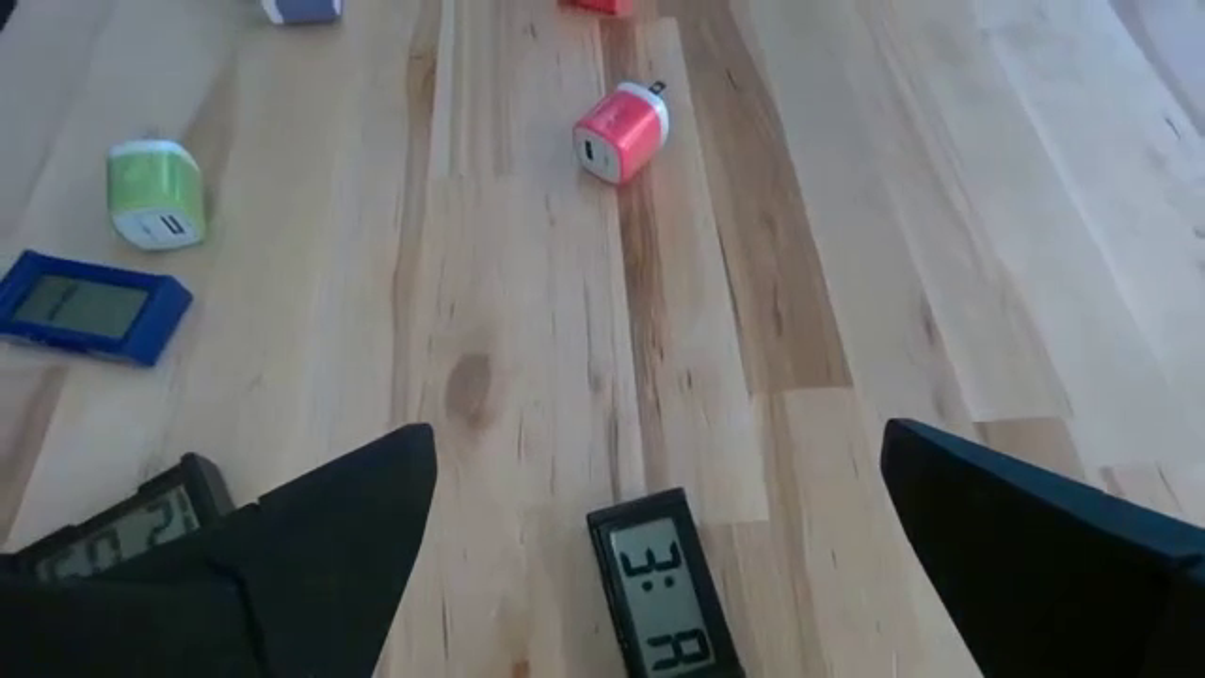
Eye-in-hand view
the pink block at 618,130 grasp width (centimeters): 3
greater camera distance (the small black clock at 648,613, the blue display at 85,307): blue display
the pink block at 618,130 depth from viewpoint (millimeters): 268
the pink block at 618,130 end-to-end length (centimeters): 5
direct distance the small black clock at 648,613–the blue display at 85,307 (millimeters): 242
